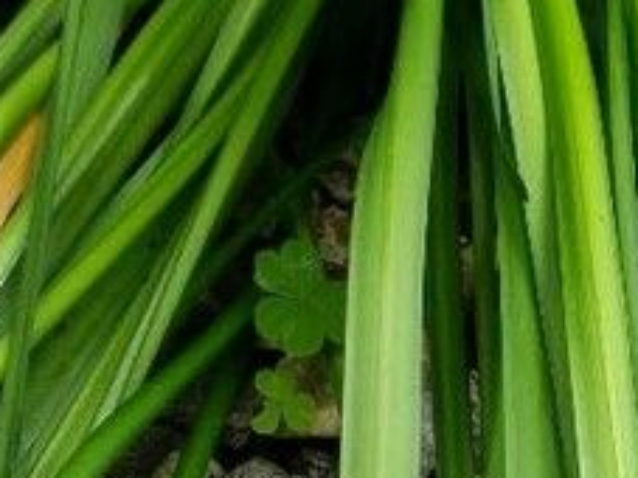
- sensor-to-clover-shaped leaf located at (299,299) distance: 569 mm
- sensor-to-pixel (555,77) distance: 496 mm
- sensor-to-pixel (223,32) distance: 581 mm
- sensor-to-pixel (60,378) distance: 554 mm
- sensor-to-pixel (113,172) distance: 571 mm
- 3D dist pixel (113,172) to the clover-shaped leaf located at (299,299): 45 mm
